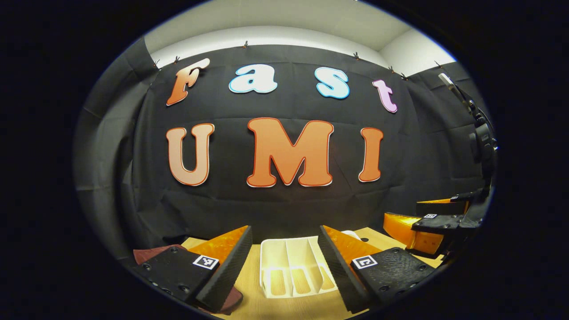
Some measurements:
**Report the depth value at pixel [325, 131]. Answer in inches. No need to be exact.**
23 inches.

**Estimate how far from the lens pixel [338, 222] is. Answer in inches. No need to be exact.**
26 inches.

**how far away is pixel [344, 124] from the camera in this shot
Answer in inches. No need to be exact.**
24 inches.

